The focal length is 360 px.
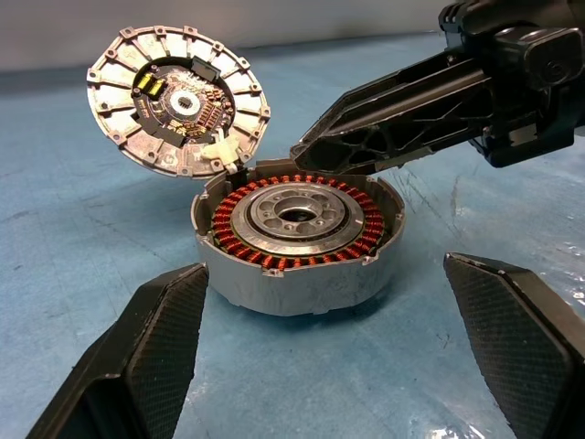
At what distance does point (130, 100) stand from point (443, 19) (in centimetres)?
14.2

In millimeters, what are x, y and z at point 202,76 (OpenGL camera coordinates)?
(-49, 79, -195)

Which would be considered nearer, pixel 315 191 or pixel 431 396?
pixel 431 396

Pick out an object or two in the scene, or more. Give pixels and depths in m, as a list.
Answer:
- motor housing (298, 239): 0.152 m
- lid (178, 101): 0.187 m

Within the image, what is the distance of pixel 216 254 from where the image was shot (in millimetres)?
137

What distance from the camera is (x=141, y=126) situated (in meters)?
0.172

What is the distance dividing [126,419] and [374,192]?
0.145m

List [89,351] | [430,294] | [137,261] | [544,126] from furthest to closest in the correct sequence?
[137,261] > [430,294] > [544,126] > [89,351]

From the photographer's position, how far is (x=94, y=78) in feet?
0.540

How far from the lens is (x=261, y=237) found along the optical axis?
153 mm

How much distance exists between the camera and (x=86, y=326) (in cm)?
15.3

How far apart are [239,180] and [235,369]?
94mm

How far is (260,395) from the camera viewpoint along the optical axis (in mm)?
127

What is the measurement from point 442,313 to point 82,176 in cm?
24.1

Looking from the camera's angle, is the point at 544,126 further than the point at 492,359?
Yes

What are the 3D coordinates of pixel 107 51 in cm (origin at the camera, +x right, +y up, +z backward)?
(-8.9, 8.2, -17.1)

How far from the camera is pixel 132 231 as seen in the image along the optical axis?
203 mm

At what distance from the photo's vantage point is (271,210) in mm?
166
